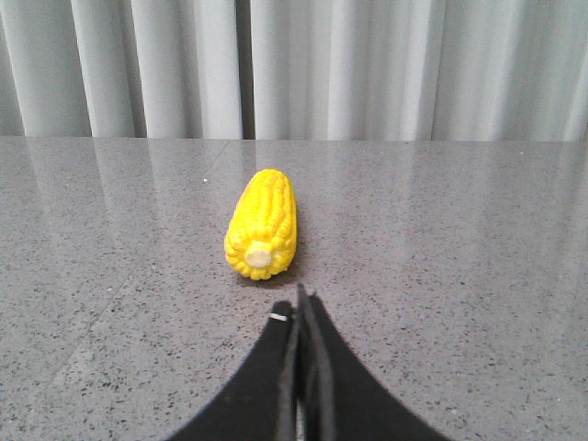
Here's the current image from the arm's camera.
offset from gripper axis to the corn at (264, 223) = 0.9 in to the left and 1.8 in down
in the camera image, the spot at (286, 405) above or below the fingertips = below
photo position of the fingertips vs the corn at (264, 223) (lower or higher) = lower
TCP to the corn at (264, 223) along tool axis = 7.2 in
